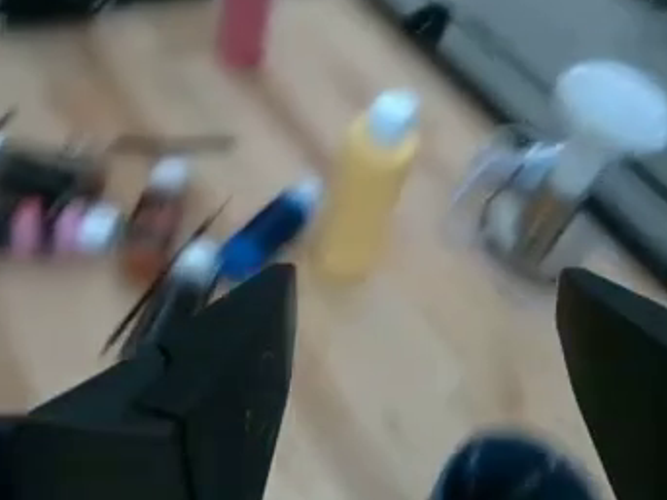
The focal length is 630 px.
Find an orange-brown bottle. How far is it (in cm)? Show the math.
Position in the image: (150, 230)
Edges: (132, 212), (178, 227)
Apparent size = sqrt((178 - 132)^2 + (227 - 212)^2) = 48 px
Physical size ≈ 3.5 cm
Distance from the camera = focal length * physical size / apparent size = 630 * 3.5 / 48 = 45.9 cm
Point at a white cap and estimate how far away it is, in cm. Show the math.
Position in the image: (393, 111)
Edges: (393, 90), (393, 144)
Apparent size = 144 - 90 = 54 px
Physical size ≈ 3.6 cm
Distance from the camera = focal length * physical size / apparent size = 630 * 3.6 / 54 = 42.0 cm
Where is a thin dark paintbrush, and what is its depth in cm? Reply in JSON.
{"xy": [207, 222], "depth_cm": 51.0}
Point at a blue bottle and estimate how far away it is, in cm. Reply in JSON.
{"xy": [255, 246], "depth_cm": 46.8}
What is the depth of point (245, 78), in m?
0.648
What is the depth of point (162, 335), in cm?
41.8
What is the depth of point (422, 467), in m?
0.415
